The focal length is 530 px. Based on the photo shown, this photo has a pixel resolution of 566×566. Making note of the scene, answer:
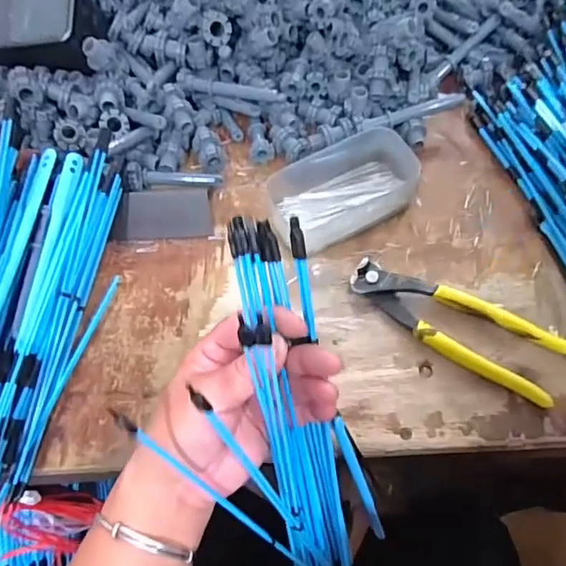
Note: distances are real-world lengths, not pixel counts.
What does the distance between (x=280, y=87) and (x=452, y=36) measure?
0.542 feet

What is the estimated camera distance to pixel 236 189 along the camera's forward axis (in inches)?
18.72

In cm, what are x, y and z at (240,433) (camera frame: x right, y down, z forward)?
(-2.5, 8.9, 30.0)

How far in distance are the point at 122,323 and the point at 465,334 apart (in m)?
0.26

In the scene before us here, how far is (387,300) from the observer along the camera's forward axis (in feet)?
1.33

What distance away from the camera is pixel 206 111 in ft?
1.63

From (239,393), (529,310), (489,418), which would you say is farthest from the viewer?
(529,310)

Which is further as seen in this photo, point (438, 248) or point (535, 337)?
point (438, 248)

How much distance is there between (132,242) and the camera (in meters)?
0.45

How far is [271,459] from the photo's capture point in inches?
12.07

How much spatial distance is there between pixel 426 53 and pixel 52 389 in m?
0.44

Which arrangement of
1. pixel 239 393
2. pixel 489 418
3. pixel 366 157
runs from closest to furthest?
1. pixel 239 393
2. pixel 489 418
3. pixel 366 157

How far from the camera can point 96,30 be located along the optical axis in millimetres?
497

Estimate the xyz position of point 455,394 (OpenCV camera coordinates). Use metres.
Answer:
(0.122, 0.081, 0.369)

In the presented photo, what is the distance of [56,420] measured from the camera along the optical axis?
37.0 centimetres

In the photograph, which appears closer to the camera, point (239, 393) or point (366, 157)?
point (239, 393)

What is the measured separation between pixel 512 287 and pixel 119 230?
0.32 m

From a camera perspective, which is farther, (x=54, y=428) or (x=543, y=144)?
(x=543, y=144)

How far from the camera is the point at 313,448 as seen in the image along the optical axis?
1.036ft

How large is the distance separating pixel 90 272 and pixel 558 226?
36.0cm

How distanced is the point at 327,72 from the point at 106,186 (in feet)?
0.74

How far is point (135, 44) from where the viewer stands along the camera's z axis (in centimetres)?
50.9

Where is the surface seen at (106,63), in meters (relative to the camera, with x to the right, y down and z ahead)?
(-0.149, -0.180, 0.483)
